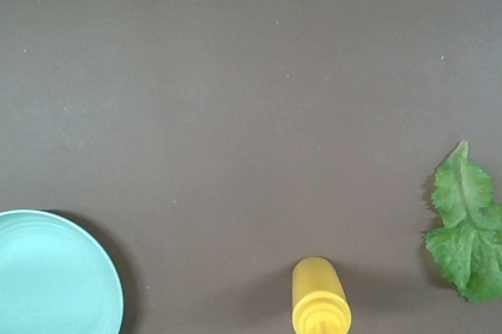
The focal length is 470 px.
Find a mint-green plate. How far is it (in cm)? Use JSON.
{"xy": [31, 287], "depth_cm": 52.0}
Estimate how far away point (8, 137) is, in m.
0.499
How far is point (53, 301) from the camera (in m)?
0.521
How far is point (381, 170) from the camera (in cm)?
49.5
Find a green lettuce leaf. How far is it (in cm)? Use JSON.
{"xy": [487, 246], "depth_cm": 49.4}
